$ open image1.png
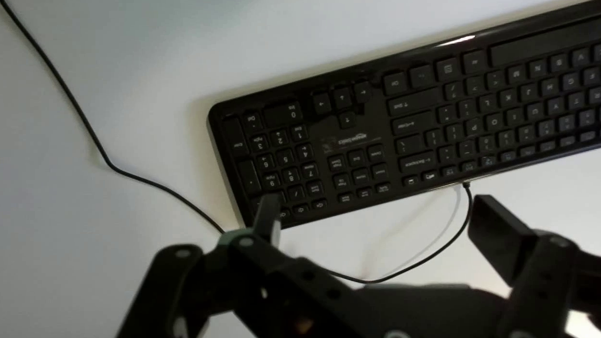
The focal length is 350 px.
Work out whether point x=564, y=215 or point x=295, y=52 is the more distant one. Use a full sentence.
Between point x=564, y=215 and point x=295, y=52, the more distant from the lens is point x=564, y=215.
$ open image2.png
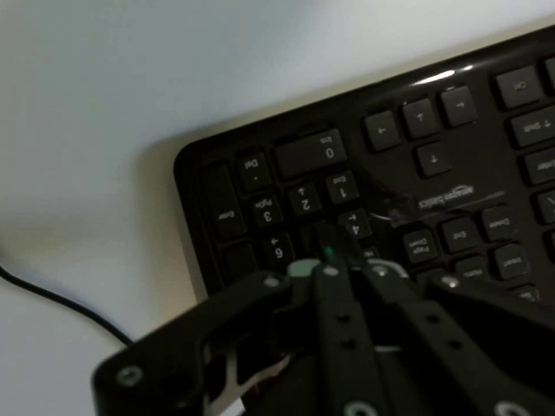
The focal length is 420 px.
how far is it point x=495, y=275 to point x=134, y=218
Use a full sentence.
From point x=495, y=275 to point x=134, y=218 it is 181 millimeters.
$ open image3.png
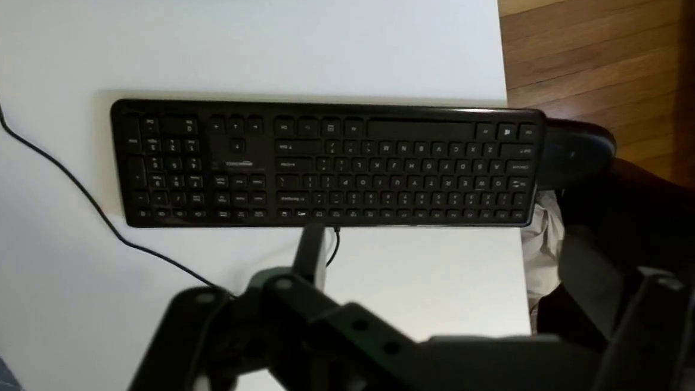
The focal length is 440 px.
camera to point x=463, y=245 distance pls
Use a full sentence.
The z-distance from the camera to point x=463, y=245 is 534 millimeters.
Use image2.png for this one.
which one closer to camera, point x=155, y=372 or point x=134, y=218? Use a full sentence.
Out of point x=155, y=372 and point x=134, y=218, closest to the camera is point x=155, y=372.
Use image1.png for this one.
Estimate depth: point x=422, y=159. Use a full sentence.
Seen from the camera, point x=422, y=159 lies at a depth of 333 millimeters.
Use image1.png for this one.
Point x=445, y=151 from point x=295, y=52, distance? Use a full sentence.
A string stretched from point x=445, y=151 to point x=295, y=52 would measure 166 millimeters.
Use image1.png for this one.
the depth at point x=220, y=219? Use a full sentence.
The z-distance from the camera to point x=220, y=219 is 371 millimeters.
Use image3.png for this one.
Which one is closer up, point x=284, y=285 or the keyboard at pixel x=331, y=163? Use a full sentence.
Comparing point x=284, y=285 with the keyboard at pixel x=331, y=163, the nearer to the camera is point x=284, y=285.
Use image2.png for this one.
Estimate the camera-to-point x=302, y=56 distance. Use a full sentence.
Point x=302, y=56 sits 219 millimeters from the camera.
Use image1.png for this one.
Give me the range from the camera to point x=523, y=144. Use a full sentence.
Seen from the camera, point x=523, y=144 lies at a depth of 334 millimeters.
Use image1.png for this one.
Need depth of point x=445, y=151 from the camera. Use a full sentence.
The camera is separated from point x=445, y=151 by 331 millimeters.
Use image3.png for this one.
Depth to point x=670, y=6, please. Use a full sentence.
Point x=670, y=6 lies at roughly 1251 millimeters from the camera.
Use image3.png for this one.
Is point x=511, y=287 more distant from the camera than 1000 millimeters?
No.
